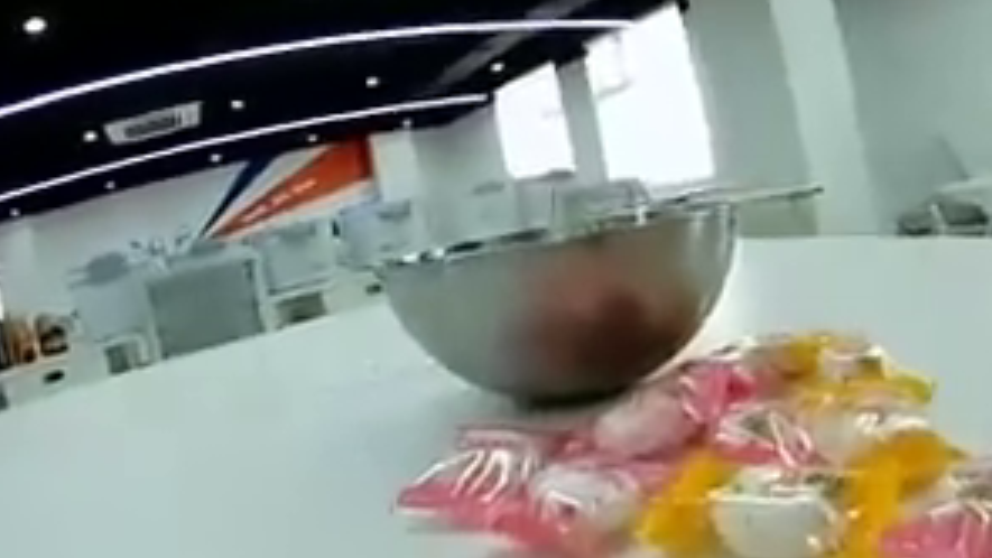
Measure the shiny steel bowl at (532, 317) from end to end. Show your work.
Physical span ≈ 15.0 cm
Edges: (417, 342), (721, 284)
Span in the image = √((721 - 417)² + (342 - 284)²) = 309 px
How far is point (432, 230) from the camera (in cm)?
261.8
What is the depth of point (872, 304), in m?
0.454
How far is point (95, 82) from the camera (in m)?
4.264
